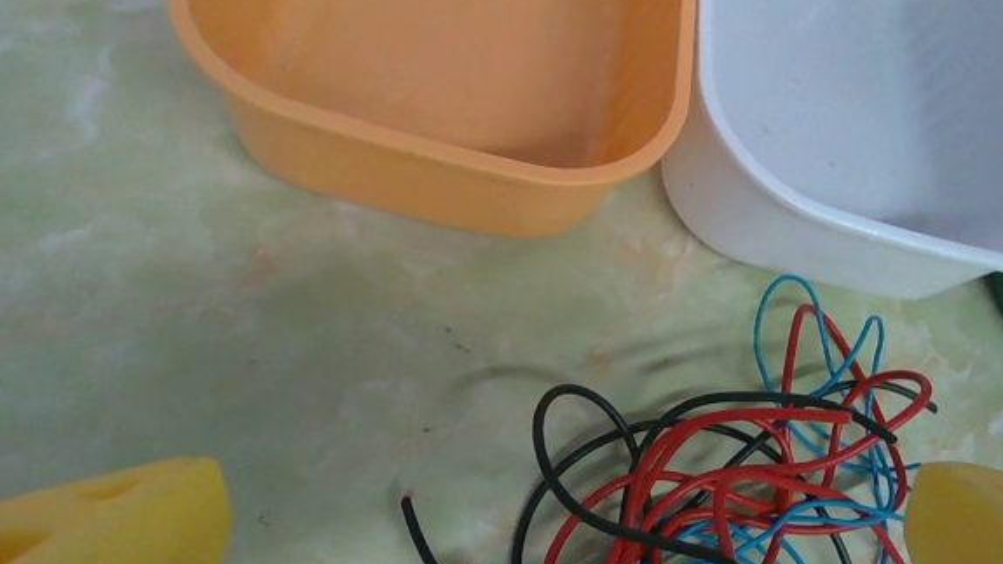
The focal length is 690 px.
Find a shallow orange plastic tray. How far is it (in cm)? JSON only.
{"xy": [436, 13], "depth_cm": 29.7}
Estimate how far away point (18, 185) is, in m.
0.221
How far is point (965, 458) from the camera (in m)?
0.272
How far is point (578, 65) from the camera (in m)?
0.304
